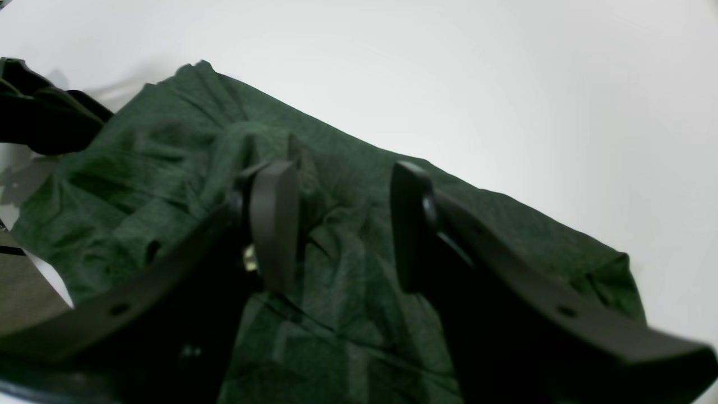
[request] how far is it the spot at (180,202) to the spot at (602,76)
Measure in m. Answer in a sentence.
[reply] Between the spot at (180,202) and the spot at (602,76), the distance is 0.339 metres.
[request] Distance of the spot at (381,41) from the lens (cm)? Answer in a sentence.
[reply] The camera is separated from the spot at (381,41) by 26.6 centimetres.
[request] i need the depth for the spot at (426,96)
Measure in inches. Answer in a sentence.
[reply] From the viewpoint of this photo, the spot at (426,96) is 9.8 inches away.
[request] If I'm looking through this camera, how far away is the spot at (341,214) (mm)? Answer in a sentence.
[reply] From the viewpoint of this photo, the spot at (341,214) is 221 millimetres away.
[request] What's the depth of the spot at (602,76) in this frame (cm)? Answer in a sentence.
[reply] From the lens, the spot at (602,76) is about 24.4 centimetres away.
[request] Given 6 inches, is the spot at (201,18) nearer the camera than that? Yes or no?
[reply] No
